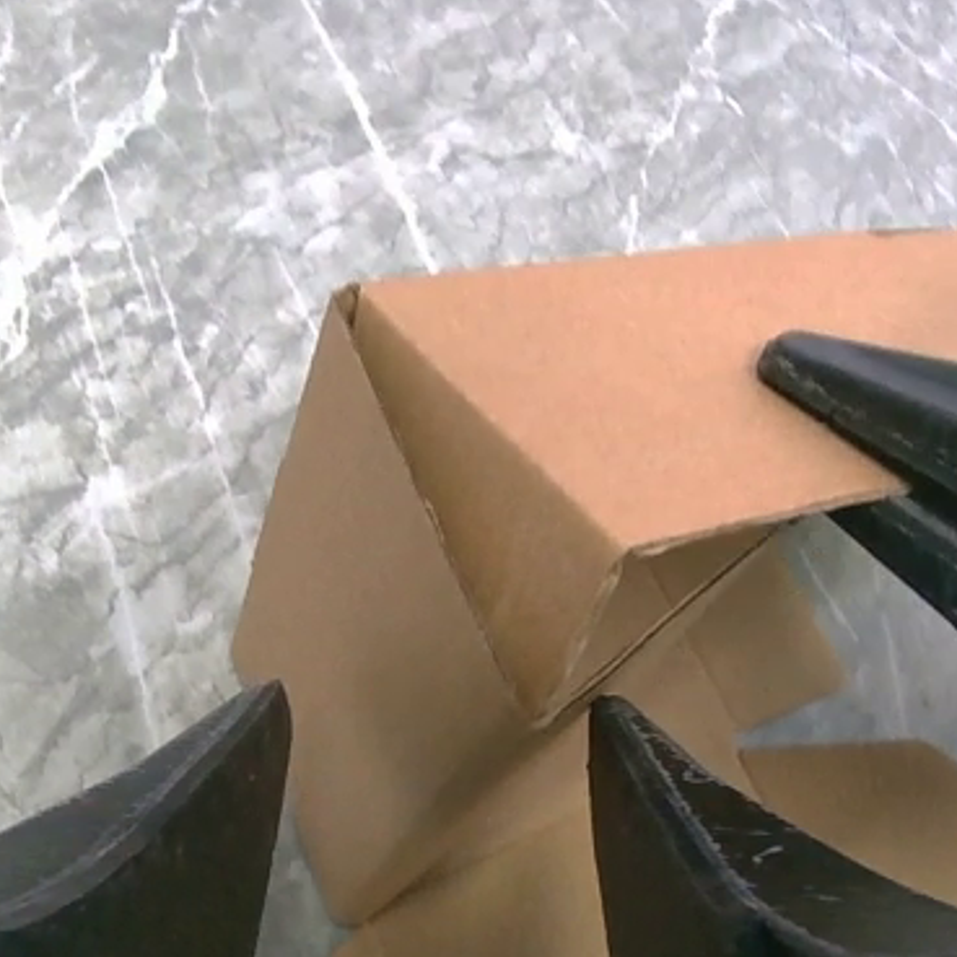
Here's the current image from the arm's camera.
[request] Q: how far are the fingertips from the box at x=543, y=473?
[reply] Approximately 5 centimeters
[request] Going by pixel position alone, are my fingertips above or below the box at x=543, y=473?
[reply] Below
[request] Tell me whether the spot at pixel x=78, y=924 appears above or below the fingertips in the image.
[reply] Below
